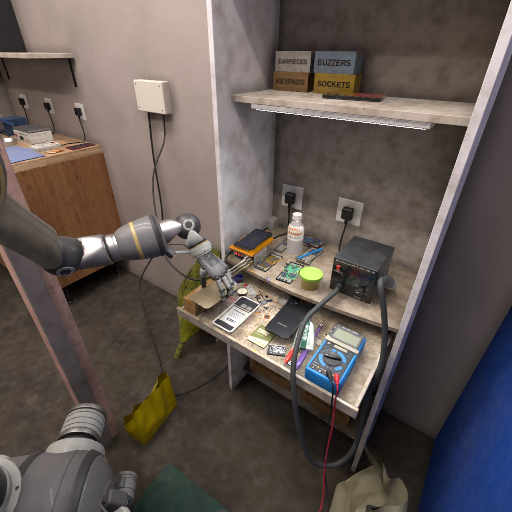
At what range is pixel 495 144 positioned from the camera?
0.776 meters

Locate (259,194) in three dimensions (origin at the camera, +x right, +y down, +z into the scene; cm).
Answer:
(1.2, -21.7, 113.1)

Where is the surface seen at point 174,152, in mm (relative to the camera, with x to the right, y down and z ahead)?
(-370, -470, 1456)

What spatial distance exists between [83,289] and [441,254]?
6.672 feet

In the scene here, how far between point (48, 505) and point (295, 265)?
0.801 meters

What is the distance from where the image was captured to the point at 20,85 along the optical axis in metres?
2.019

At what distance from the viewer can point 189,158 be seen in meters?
1.416

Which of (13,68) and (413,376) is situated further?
(13,68)

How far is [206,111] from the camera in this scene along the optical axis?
1.247 metres

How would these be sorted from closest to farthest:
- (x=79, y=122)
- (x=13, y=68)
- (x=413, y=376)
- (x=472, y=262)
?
(x=472, y=262) < (x=413, y=376) < (x=79, y=122) < (x=13, y=68)

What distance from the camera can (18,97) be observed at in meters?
2.105

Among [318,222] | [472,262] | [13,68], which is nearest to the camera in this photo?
[472,262]

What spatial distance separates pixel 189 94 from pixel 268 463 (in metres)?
1.454

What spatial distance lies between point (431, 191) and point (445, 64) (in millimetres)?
304

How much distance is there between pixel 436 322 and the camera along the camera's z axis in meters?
1.069

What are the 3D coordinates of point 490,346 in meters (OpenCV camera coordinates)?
(0.711, 0.274, 0.971)

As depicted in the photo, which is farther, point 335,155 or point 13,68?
point 13,68

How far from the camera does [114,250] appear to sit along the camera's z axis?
2.601ft

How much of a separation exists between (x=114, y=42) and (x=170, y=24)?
1.202ft

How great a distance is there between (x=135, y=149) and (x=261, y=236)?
0.947m

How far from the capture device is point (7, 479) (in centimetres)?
63.2

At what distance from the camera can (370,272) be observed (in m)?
0.823

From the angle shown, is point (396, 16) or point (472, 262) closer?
point (396, 16)
